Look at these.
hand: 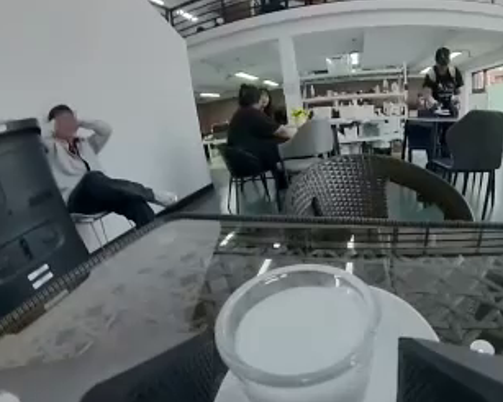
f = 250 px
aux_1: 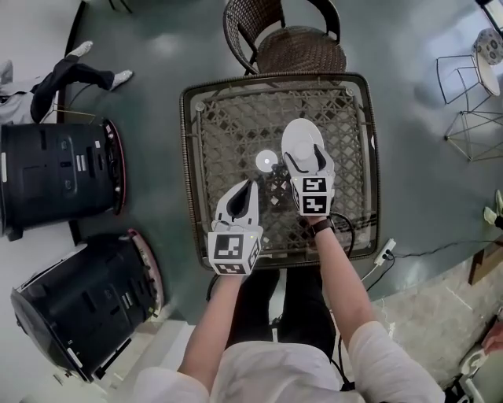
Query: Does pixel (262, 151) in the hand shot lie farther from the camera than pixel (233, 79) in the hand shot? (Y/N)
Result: N
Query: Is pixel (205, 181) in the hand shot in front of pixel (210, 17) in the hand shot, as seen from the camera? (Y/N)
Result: Y
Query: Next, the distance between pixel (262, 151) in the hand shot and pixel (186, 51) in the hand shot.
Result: 6.2 feet
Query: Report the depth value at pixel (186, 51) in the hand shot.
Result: 9.3 feet
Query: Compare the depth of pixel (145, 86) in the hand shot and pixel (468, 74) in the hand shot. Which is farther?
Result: pixel (468, 74) in the hand shot
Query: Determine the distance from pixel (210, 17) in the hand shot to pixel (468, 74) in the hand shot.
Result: 21.9 feet
